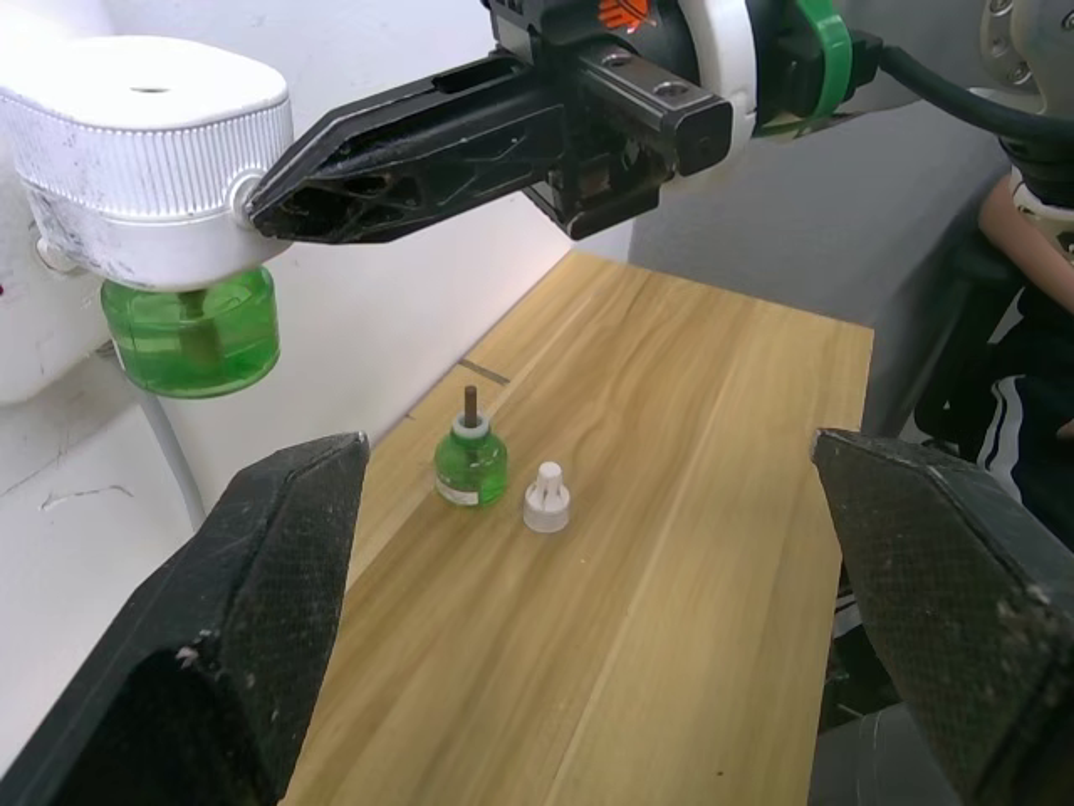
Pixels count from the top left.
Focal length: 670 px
[request] Comparing the green bottle with the small white cap at (546, 511), which is smaller in real life?
[reply] The small white cap.
[request] Hey, how would you shift the green bottle at (472, 454) so it ends up where the small white cap at (546, 511) is? Use the camera's left/right, up/down and forward/back. (in mm)
[reply] 43 millimetres right; 33 millimetres down; 2 millimetres back.
